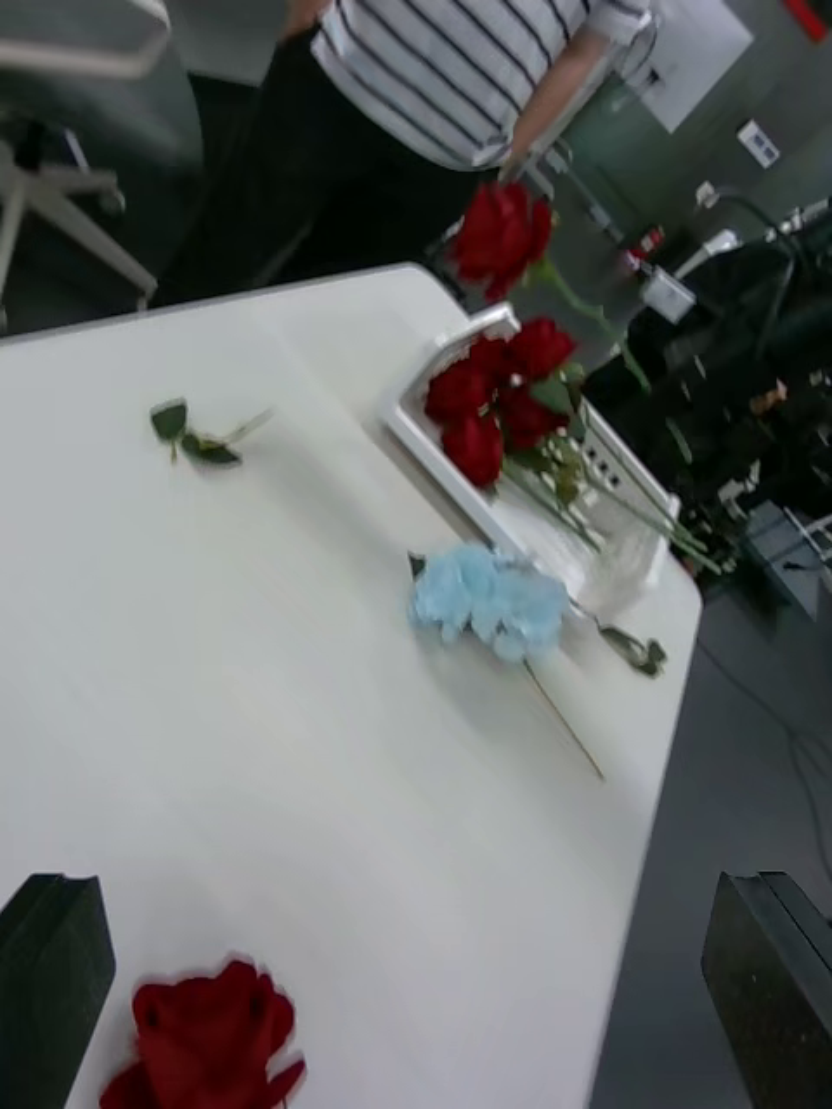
- In image terms, which way, right or left, should the gripper shift to go from the red bloom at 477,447 over to the red flower at 224,1042?
= left
- Suppose the red flower at 224,1042 and the red bloom traded spots. Would the red flower at 224,1042 then be farther from the camera than the red bloom?
= yes
- Turn the image a quarter turn counterclockwise. Which of the red bloom or the red flower at 224,1042 would then be further right?
= the red flower
- If the red flower at 224,1042 were turned to face the red bloom, would it be facing to the left or right in the photo?
= right
- Were both items moved onto the same ray from the camera without changing their distances, which would be the occluder, the red flower at 224,1042 or the red bloom?
= the red flower
